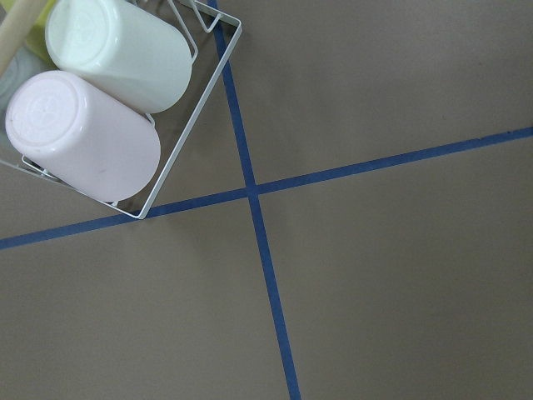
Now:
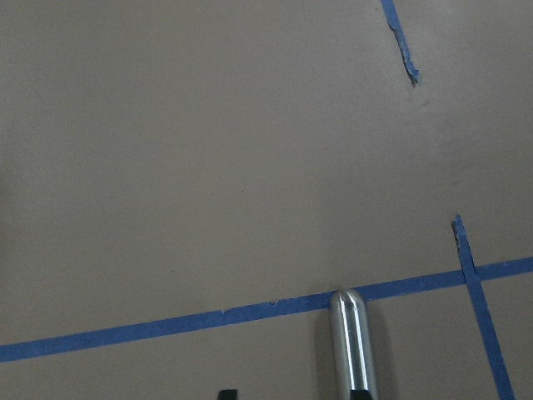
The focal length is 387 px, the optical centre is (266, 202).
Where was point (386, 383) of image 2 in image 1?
out of view
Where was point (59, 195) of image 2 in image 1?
[360, 74]
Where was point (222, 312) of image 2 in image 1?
[477, 139]
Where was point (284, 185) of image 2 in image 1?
[505, 58]
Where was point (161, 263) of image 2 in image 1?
[433, 112]
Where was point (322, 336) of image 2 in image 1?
out of view
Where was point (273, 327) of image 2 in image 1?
[510, 146]
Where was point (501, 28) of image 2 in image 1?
out of view
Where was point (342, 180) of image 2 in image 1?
out of view
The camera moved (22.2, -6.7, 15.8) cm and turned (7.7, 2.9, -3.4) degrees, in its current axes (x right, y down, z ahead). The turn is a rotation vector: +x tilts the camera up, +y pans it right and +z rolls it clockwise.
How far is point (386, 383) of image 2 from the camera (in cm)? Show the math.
Same point in image 1: out of view, so can't triangulate
Estimated depth ≈ 23.8 cm
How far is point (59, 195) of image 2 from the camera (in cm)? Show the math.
Same point in image 1: (360, 74)
Lens distortion: small
With the camera's turn undone = (360, 74) rotated by (-7.7, -2.9, 3.4) degrees = (342, 136)
Parallax in x = 342 - 59 = 283 px
Pixels from centre = 342 - 266 = 76 px
Depth = (focal length · move right - pixels from centre · move ahead) / parallax = (387 · 22.2 - 76 · 15.8) / 283 = (8591.4 - 1200.8) / 283 = 7390.6 / 283 = 26.1 cm
